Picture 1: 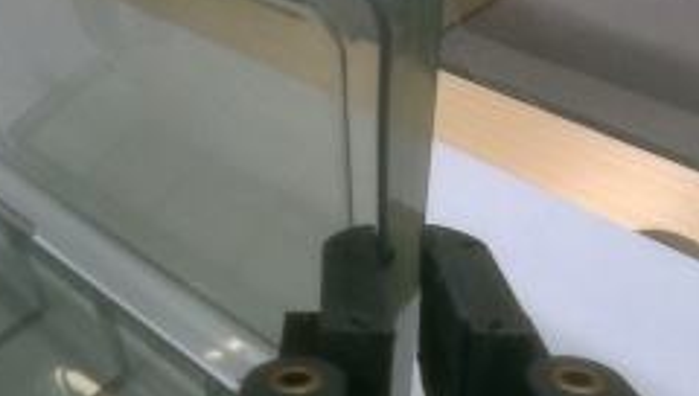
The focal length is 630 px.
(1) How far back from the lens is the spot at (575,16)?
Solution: About 82.1 in.
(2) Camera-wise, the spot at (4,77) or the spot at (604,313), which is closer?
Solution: The spot at (4,77).
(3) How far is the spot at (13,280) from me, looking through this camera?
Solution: About 9.6 in.
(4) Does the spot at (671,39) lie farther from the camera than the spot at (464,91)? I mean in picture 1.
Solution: Yes.
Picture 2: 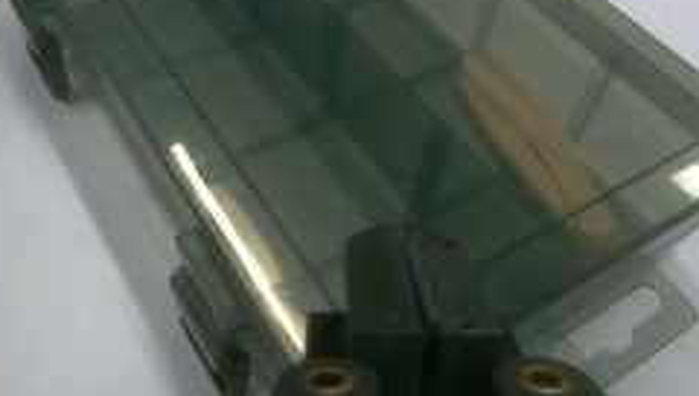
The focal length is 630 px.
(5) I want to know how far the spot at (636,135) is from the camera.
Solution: About 7.4 in.
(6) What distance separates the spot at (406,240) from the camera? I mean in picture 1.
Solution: About 4.2 in.
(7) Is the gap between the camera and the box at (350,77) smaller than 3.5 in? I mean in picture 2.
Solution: No.
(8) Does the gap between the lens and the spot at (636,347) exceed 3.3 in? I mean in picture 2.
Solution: Yes.
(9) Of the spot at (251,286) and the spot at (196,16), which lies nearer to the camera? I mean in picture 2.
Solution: The spot at (251,286).
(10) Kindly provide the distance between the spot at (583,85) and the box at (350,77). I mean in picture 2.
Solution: About 2.9 in.
